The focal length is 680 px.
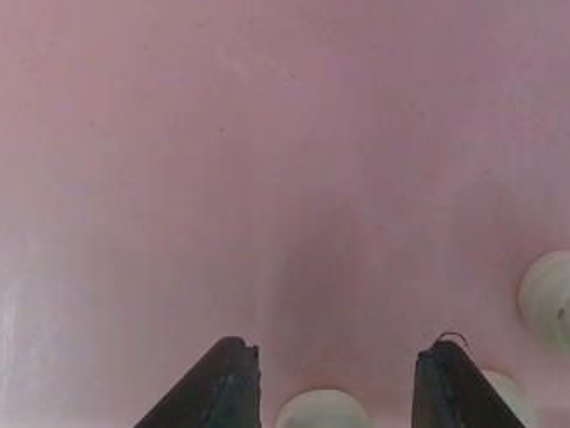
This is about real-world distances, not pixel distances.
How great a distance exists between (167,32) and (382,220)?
0.043m

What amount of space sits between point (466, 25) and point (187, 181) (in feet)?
0.156

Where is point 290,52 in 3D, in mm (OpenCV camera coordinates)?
(1, -24, 98)

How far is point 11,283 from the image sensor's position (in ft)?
0.343

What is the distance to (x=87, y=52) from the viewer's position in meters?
0.096

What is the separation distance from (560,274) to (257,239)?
4.7 centimetres

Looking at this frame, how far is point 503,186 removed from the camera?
0.343 feet

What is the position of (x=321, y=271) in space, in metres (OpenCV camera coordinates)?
(0.006, 0.009, 0.107)

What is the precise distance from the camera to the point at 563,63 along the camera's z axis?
10.0 centimetres

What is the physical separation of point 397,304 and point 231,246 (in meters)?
0.028

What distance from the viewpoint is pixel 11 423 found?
110 millimetres

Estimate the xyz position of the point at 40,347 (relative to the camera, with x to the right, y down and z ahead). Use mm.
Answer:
(-37, 20, 108)

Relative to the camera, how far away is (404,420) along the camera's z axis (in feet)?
0.375

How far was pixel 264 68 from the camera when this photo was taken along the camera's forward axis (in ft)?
0.322

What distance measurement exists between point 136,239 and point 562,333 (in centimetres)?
6.5

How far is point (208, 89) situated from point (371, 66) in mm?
24

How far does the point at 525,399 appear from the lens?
0.373 feet

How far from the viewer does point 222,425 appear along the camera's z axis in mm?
71
